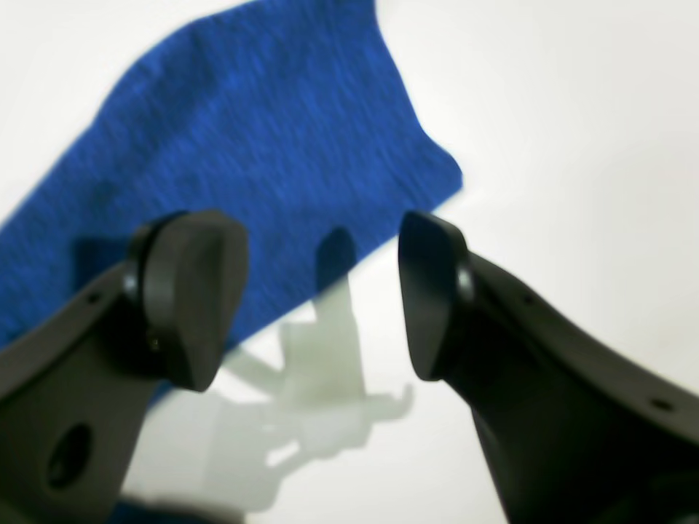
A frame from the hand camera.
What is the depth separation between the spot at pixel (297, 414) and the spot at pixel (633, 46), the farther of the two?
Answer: 0.036 m
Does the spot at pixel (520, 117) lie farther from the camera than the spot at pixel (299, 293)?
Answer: yes
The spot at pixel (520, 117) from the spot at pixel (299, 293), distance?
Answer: 0.122 m
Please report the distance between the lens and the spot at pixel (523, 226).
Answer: 0.185 m
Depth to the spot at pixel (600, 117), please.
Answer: 0.191 m
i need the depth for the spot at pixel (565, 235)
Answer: 0.192 m
